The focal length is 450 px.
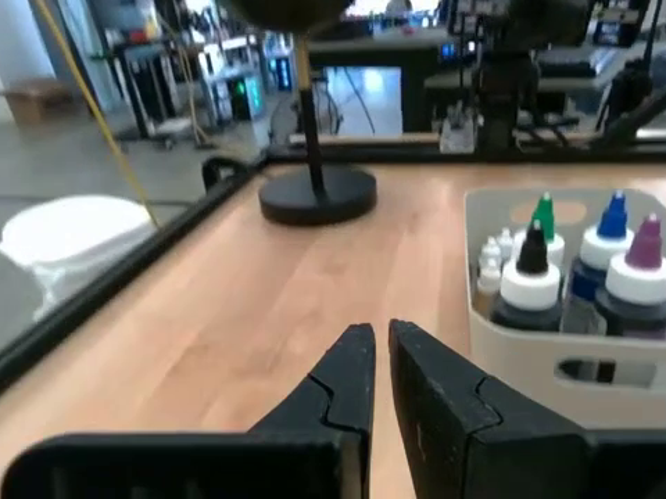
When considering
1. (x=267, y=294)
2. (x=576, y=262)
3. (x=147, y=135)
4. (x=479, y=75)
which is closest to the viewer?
(x=576, y=262)

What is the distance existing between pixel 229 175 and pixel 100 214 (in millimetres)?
772

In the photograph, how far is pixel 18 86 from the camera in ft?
17.367

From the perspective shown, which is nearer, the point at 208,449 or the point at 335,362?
the point at 208,449

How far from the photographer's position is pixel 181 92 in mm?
4573

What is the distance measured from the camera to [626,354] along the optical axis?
199 mm

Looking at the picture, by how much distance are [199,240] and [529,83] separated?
0.487 meters

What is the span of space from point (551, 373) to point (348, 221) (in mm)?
352

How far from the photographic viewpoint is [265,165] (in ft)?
2.460

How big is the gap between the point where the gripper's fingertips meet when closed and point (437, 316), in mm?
273

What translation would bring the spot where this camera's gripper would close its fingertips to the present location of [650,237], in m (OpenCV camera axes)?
(0.142, -0.026, 0.104)

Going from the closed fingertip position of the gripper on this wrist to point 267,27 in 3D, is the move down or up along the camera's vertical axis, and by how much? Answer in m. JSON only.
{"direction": "up", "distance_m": 0.251}

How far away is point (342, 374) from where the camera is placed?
75 millimetres

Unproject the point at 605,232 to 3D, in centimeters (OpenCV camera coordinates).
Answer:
(15.3, -1.0, 25.0)

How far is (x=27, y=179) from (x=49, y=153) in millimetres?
817

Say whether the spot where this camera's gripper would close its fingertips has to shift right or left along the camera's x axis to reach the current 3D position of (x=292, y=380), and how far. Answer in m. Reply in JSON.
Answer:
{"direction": "left", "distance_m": 0.040}

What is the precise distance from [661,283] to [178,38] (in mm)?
4618

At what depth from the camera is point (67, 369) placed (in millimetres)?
353

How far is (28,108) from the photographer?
535.8cm

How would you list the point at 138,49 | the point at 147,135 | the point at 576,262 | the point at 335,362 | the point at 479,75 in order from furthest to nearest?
the point at 147,135 > the point at 138,49 > the point at 479,75 > the point at 576,262 > the point at 335,362

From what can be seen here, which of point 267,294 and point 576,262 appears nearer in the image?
point 576,262

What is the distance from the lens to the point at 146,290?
447 mm

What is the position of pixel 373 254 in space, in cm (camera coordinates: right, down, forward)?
(4.3, 0.5, 47.0)

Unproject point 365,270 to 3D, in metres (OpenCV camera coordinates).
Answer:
(0.032, 0.021, 0.441)

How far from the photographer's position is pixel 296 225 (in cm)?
54.5

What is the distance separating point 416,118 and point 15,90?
5895mm

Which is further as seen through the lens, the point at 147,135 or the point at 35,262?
the point at 147,135
